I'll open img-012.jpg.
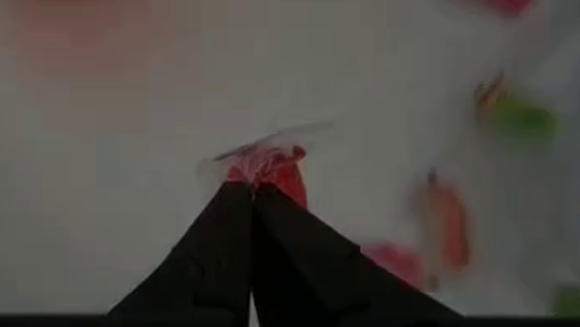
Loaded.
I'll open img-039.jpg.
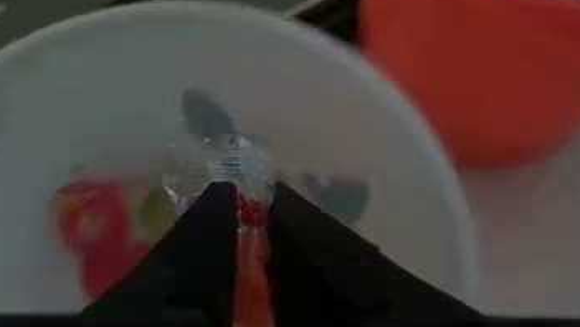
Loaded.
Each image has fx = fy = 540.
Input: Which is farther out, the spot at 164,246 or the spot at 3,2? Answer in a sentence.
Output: It's the spot at 3,2.
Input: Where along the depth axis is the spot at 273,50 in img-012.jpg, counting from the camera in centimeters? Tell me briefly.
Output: 32.7 cm, roughly.
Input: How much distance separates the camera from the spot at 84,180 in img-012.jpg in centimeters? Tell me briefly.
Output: 26.6 cm or so.
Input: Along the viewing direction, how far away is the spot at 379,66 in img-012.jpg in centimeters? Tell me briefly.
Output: Depth: 34.3 cm.
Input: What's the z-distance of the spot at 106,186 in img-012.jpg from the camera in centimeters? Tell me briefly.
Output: Estimated at 26.8 cm.
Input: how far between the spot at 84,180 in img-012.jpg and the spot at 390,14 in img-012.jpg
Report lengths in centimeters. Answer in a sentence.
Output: It comes to 22.5 cm.
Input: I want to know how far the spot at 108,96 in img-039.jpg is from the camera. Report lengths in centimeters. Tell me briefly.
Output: 16.4 cm from the camera.
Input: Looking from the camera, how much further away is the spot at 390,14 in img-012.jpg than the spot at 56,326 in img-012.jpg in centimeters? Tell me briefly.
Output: Approximately 32.8 cm.
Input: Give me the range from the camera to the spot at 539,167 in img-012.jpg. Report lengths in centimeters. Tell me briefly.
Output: Around 34.4 cm.
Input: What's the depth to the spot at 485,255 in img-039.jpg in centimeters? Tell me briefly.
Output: Estimated at 24.5 cm.
